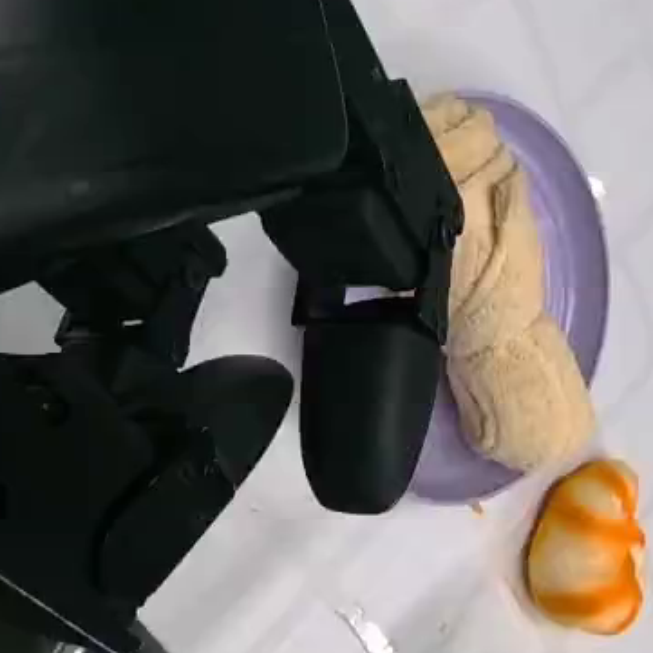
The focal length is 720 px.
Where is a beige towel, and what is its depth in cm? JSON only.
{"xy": [516, 380], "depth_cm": 32.9}
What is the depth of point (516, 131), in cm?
35.6
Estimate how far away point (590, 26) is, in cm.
40.7
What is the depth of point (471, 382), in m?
0.33
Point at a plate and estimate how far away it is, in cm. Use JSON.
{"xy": [451, 473], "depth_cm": 36.5}
